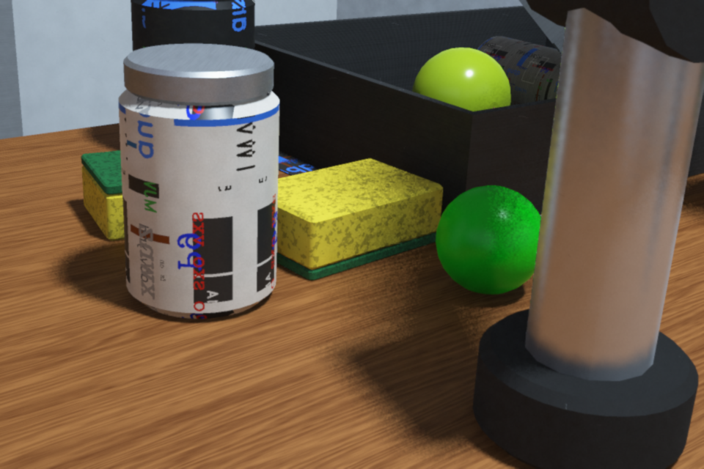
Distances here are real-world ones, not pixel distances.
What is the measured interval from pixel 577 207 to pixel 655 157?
3.1 cm

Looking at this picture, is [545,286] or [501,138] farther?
[501,138]

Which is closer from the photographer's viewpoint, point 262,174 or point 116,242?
point 262,174

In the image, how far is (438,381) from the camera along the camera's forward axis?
0.419 m

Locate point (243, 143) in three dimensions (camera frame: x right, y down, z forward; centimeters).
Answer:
(-4.9, -4.1, 43.4)

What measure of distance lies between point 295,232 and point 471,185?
0.121 m

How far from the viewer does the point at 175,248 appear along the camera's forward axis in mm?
444

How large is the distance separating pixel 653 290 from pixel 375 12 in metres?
3.840

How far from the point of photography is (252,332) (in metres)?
0.454

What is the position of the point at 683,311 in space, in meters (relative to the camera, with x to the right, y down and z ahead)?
(0.171, 0.040, 0.497)

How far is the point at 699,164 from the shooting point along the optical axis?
716 mm

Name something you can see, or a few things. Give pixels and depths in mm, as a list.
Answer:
- jar [199,178]: 431 mm
- ball [488,239]: 473 mm

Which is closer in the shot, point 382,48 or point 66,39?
point 382,48

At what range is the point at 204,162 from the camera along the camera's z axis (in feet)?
1.407

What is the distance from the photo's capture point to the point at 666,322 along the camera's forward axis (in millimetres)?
484

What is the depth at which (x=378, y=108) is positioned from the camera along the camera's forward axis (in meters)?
0.620

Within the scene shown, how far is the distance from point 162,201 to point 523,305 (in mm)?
192

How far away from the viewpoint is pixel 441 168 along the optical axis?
1.909 ft
